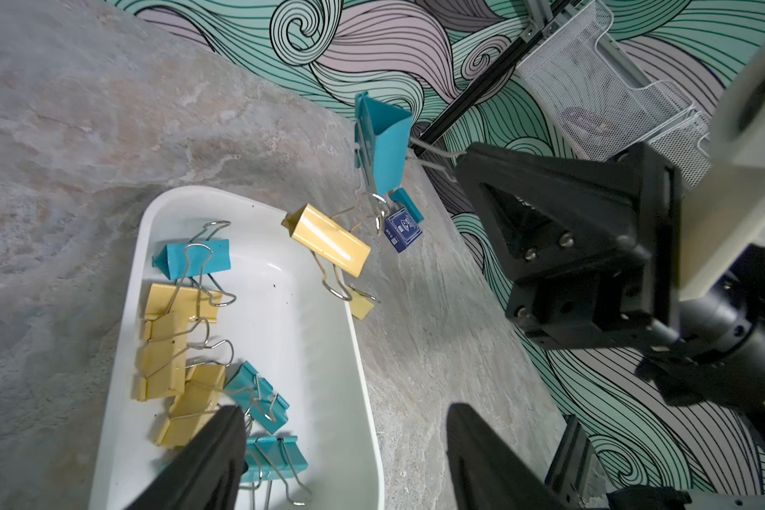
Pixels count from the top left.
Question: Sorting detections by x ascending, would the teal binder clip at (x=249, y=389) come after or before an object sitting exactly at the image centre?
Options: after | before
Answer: before

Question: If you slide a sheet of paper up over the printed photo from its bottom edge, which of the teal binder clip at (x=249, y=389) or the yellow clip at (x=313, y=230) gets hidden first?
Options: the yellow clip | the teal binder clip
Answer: the teal binder clip

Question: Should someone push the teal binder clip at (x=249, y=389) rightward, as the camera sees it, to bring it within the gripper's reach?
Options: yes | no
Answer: yes

